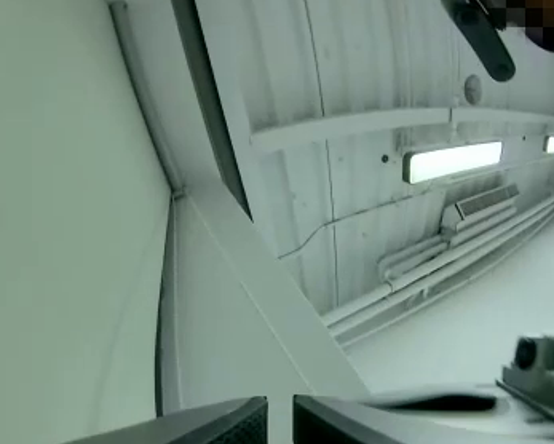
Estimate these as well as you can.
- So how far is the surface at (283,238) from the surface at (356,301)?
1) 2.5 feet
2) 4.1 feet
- 1
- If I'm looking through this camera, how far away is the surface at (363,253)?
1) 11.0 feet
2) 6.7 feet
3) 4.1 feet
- 2
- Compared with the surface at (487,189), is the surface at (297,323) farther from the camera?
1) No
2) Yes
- 1
